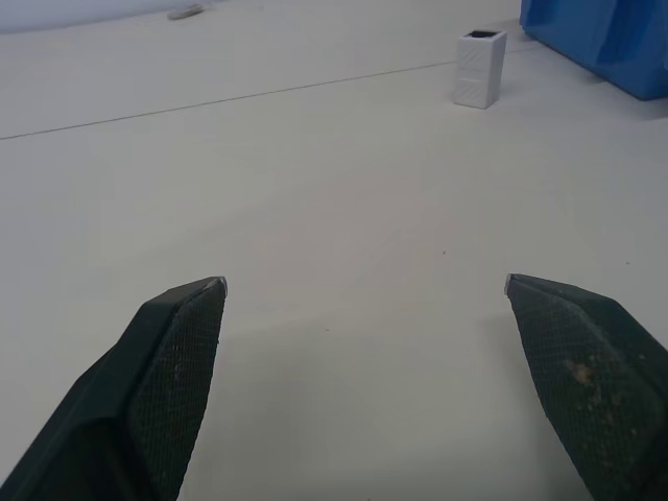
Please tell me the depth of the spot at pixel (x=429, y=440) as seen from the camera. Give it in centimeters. Approximately 9 centimeters
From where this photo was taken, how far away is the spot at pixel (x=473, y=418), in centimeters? Approximately 10 centimeters
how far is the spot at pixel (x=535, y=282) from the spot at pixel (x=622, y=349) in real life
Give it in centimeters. Approximately 3 centimeters
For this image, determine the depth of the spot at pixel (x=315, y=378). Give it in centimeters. Approximately 11 centimeters
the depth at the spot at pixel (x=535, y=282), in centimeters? Approximately 9 centimeters
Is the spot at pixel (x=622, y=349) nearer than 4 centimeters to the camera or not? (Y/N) N
